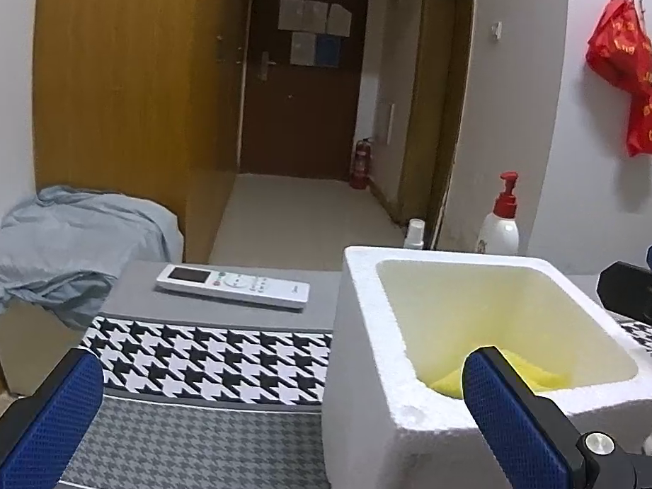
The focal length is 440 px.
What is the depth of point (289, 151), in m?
4.02
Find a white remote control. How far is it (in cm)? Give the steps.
Location: (233, 285)
Edges: (157, 275), (308, 299)
Size in the image = √((308 − 157)² + (299 − 275)²) = 153 px
Real size ≈ 19.6 cm
Depth = focal length × real size ÷ size in the image = 440 × 19.6 ÷ 153 = 56.4 cm
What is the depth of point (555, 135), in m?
1.32
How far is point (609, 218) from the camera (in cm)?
142.8
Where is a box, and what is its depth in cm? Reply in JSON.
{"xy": [369, 439], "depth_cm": 18.5}
